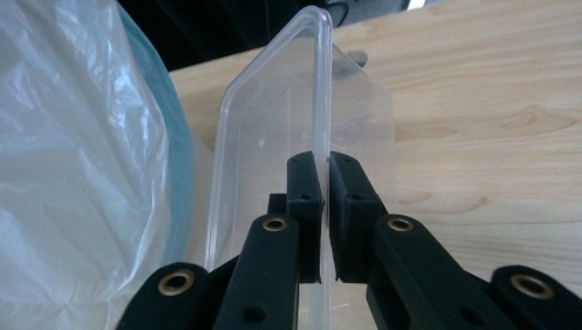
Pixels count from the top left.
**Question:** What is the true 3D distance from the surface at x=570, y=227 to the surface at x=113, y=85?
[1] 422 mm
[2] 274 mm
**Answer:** 2

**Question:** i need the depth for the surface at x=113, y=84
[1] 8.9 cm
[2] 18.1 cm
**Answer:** 2

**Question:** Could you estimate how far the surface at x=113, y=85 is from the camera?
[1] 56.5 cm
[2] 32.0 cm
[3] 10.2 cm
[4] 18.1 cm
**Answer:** 4

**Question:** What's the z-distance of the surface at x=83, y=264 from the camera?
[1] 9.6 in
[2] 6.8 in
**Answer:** 2

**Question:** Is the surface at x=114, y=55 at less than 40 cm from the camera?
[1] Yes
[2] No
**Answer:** 1

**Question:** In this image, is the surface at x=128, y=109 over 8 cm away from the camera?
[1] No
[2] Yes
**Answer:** 2

